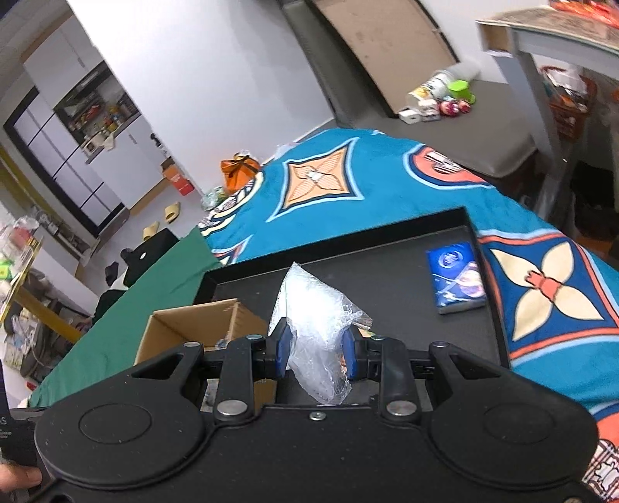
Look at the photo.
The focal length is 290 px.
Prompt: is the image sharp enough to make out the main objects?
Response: Yes, the main objects are easy to make out, though the image is a little soft and grainy.

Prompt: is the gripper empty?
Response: No, there's a clear plastic bag between its jaws.

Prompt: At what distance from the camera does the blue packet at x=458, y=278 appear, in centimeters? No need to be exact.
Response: about 27cm

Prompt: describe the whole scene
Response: A black gripper is holding a clear plastic bag over a black tray, with an open cardboard box beside it and a blue packet in the tray. The tray sits on a brightly patterned blue cloth with a green section to the left. Behind it are a dark seat with some items on it, a table, and a kitchen area through an opening.

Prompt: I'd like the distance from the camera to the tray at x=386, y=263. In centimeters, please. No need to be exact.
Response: about 36cm

